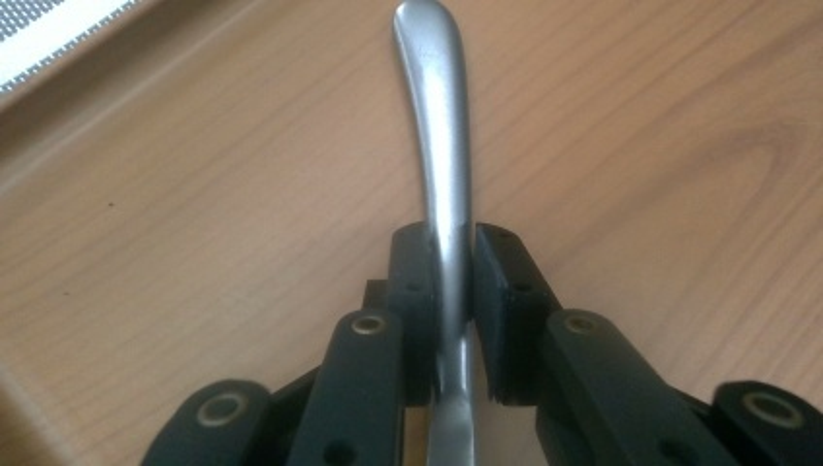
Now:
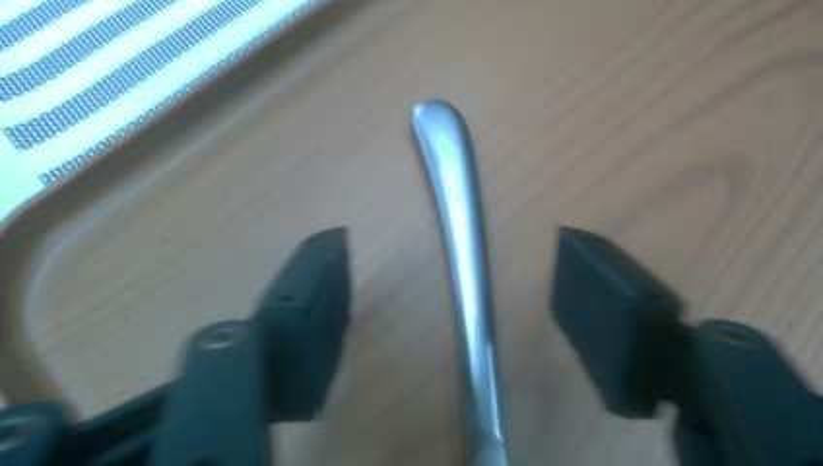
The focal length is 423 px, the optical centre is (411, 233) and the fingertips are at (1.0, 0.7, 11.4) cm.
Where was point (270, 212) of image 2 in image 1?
[238, 171]
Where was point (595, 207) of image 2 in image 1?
[619, 176]
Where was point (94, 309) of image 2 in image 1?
[28, 284]
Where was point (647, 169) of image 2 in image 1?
[682, 133]
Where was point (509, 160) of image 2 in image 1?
[523, 115]
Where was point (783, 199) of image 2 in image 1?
out of view
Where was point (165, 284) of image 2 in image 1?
[114, 255]
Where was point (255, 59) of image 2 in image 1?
out of view
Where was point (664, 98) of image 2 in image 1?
[711, 44]
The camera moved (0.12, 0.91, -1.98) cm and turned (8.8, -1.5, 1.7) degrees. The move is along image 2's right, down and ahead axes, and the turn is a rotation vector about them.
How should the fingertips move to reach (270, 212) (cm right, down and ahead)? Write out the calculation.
Match in image 1: (238, 171)
Lens distortion: small
With the camera's turn undone = (238, 171) rotated by (-8.8, 1.5, -1.7) degrees = (252, 242)
Parallax in y = 242 - 212 = 30 px
Pixels from centre = 242 - 233 = 9 px
Depth = (focal length * move down - pixels from centre * move ahead) / parallax = (423 * 0.91 - 9 * (-1.98)) / 30 = (384.93 - (-17.82)) / 30 = 402.75 / 30 = 13.4 cm
Right of the camera = (x - centre x) * depth / focal length = (270 - 411) * 13.4 / 423 = -4.5 cm
Down from the camera = (y - centre y) * depth / focal length = (212 - 233) * 13.4 / 423 = -0.7 cm
From the fingertips = (right, down, depth) - fingertips = (-4.5, -0.7, 13.4) - (1.0, 0.7, 11.4) = (-5.5, -1.4, 2.0) cm
Is that point where the fingertips would close? no
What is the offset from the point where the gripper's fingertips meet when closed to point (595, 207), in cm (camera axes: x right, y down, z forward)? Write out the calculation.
Match in image 1: (619, 176)
Lens distortion: small
With the camera's turn undone = (619, 176) rotated by (-8.8, 1.5, -1.7) degrees = (630, 235)
Parallax in x = 630 - 595 = 35 px
Pixels from centre = 630 - 411 = 219 px
Depth = (focal length * move right - pixels from centre * move ahead) / parallax = (423 * 0.12 - 219 * (-1.98)) / 35 = (50.76 - (-433.62)) / 35 = 484.38 / 35 = 13.8 cm
Right of the camera = (x - centre x) * depth / focal length = (595 - 411) * 13.8 / 423 = 6.0 cm
Down from the camera = (y - centre y) * depth / focal length = (207 - 233) * 13.8 / 423 = -0.8 cm
From the fingertips = (right, down, depth) - fingertips = (6.0, -0.8, 13.8) - (1.0, 0.7, 11.4) = (5.0, -1.5, 2.4) cm
Is that point where the fingertips would close? no
